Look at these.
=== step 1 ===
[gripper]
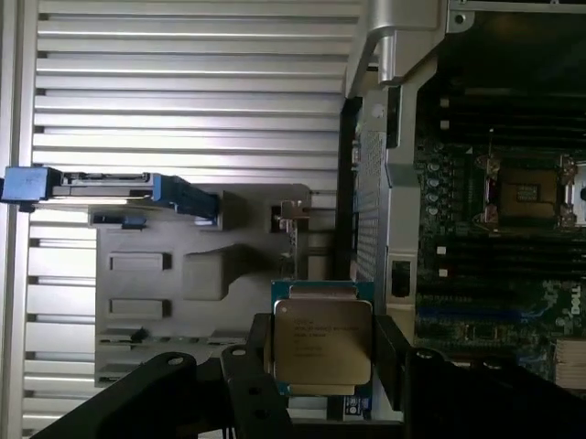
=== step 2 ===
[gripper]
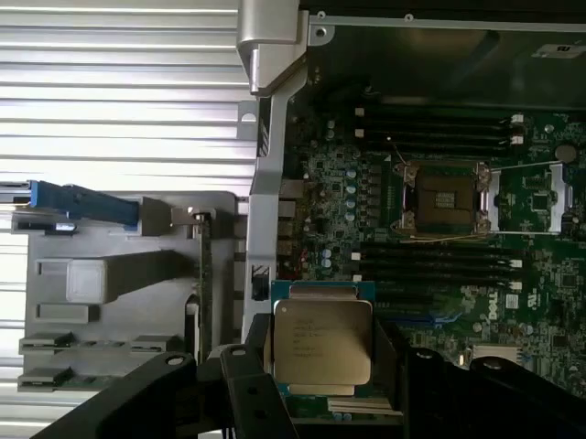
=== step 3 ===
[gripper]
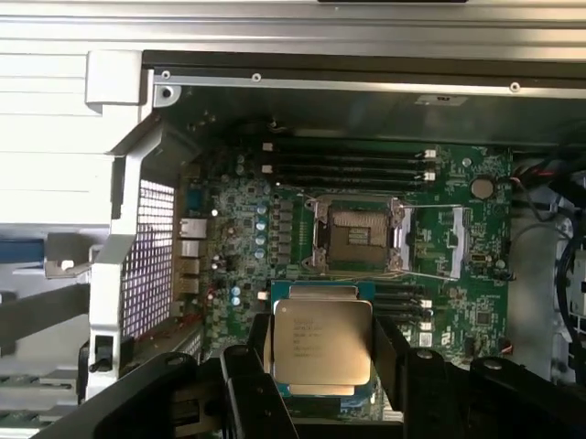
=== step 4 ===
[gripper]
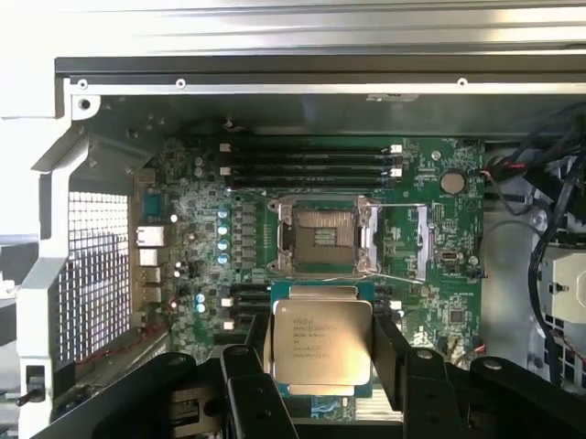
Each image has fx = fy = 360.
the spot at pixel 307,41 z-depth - 0.17 m
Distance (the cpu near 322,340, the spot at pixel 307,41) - 0.14 m
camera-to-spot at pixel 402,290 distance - 0.33 m
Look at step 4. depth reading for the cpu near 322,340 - 0.14 m
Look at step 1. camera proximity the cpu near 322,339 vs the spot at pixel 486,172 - the cpu near 322,339
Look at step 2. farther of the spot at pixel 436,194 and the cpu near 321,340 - the spot at pixel 436,194
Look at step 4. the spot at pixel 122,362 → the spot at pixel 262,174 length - 0.19 m
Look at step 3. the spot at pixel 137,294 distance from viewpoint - 0.23 m
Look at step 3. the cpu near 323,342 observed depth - 0.14 m
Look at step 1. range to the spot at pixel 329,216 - 0.36 m
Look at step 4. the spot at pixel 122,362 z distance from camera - 0.27 m
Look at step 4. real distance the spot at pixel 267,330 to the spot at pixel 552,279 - 0.23 m
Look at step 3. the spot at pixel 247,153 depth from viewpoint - 0.35 m
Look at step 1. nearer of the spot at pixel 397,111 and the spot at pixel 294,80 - the spot at pixel 397,111
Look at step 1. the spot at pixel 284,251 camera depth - 0.36 m
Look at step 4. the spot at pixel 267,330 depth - 0.13 m
